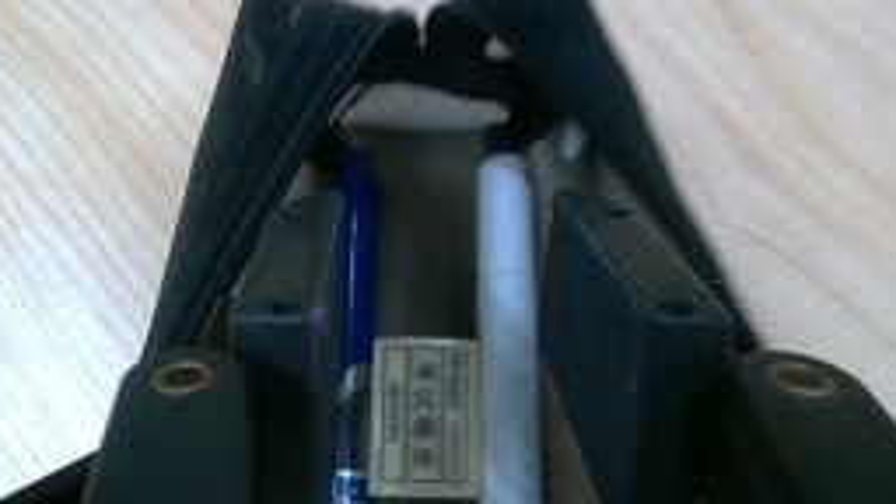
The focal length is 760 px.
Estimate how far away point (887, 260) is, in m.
0.176
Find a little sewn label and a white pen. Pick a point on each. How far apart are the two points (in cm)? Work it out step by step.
Little sewn label: pixel (428, 439), depth ≈ 15.4 cm
White pen: pixel (509, 383), depth ≈ 15.3 cm
Gap across the image ≈ 2.0 cm
Depth gap = 15.4 - 15.3 = 0.1 cm
Distance = sqrt(gap across the image^2 + depth gap^2) = sqrt(2.0^2 + 0.1^2) = 2.0 cm
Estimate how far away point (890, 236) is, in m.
0.177
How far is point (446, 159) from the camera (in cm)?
18.9
